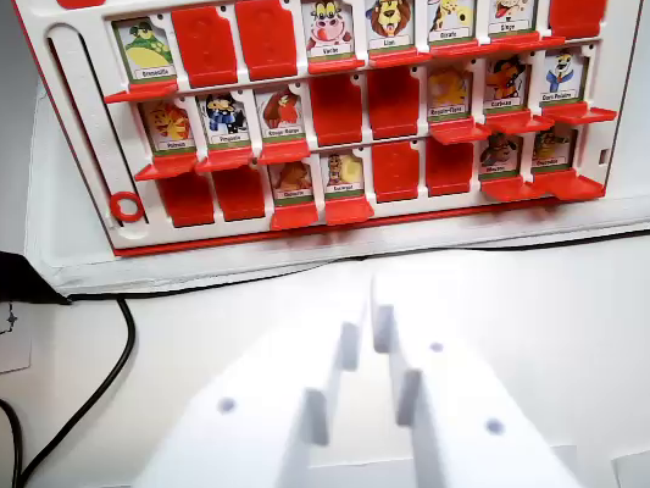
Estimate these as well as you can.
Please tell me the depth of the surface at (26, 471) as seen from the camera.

0.243 metres

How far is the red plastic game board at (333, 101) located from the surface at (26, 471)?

0.277 metres

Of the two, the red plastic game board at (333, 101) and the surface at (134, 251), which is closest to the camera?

the red plastic game board at (333, 101)

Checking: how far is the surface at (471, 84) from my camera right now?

0.236 metres

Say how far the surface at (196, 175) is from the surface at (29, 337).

0.157 metres

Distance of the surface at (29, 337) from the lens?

0.274 metres

